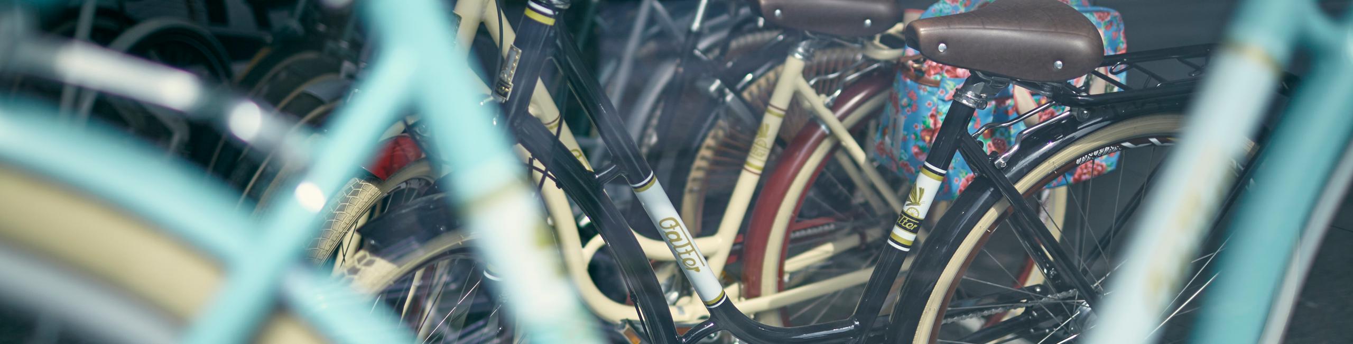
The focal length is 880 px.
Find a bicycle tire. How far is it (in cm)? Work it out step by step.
Position in the image: (796, 192)
Endpoints: (744, 293), (882, 73)
Size in pixels = √((882 − 744)² + (293 − 73)²) = 260 px
Physical size ≈ 39.9 cm
Distance = focal length × physical size ÷ size in pixels = 880 × 39.9 ÷ 260 = 135.0 cm
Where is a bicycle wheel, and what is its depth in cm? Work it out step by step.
Position in the image: (819, 217)
Endpoints: (778, 323), (870, 76)
Size in pixels = √((870 − 778)² + (323 − 76)²) = 264 px
Physical size ≈ 43.2 cm
Distance = focal length × physical size ÷ size in pixels = 880 × 43.2 ÷ 264 = 144.0 cm
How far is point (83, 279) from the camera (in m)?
0.546
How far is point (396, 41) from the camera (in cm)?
57.7
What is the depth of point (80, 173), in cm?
53.4
